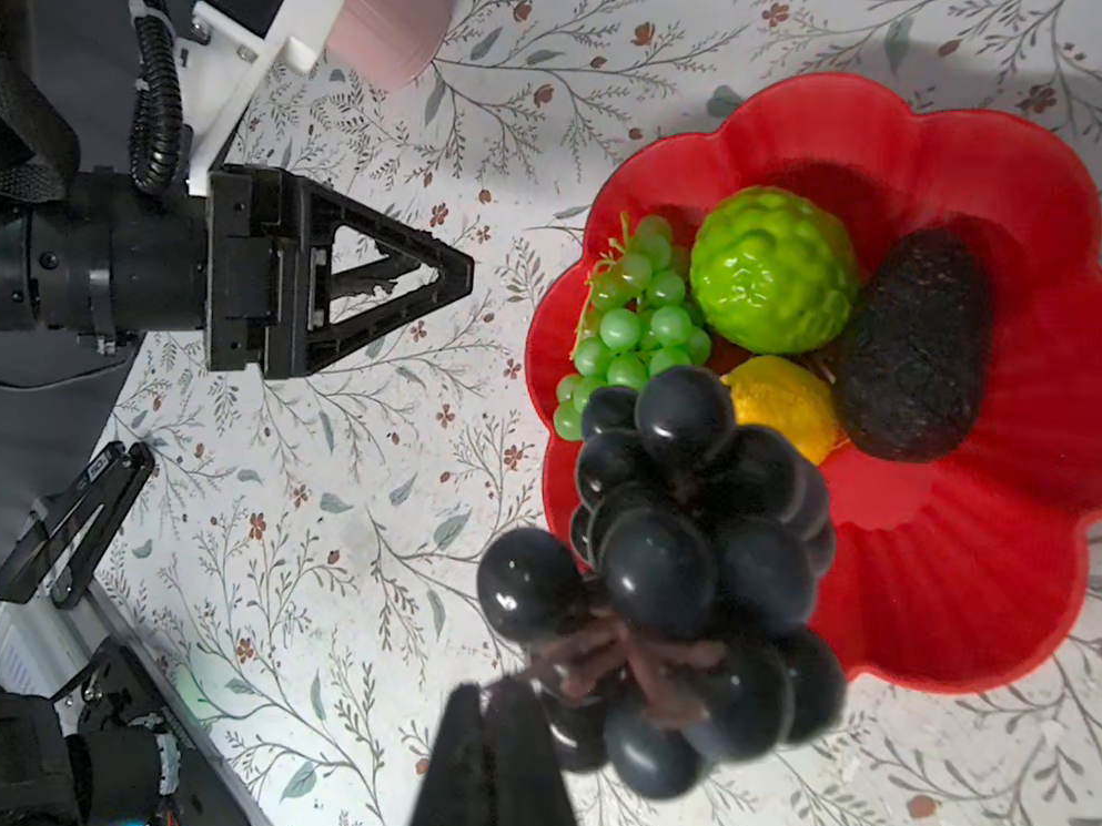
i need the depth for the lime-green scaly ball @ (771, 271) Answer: 12.3 inches
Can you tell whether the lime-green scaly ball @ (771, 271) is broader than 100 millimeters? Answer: no
